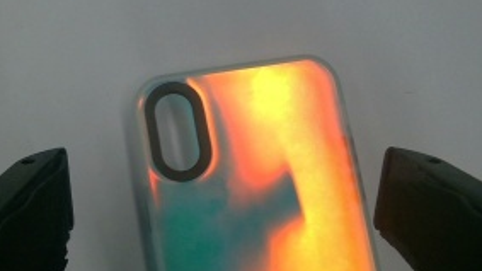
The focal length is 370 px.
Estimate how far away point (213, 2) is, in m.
0.140
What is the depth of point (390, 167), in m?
0.084
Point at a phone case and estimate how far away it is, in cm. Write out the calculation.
Pixel: (259, 251)
Opposite edges: (144, 231), (361, 196)
Span in the image = sqrt((361 - 144)**2 + (231 - 196)**2) = 220 px
Real span ~ 7.9 cm
Depth = focal length * real span / span in the image = 370 * 7.9 / 220 = 13.3 cm
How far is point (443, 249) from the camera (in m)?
0.070
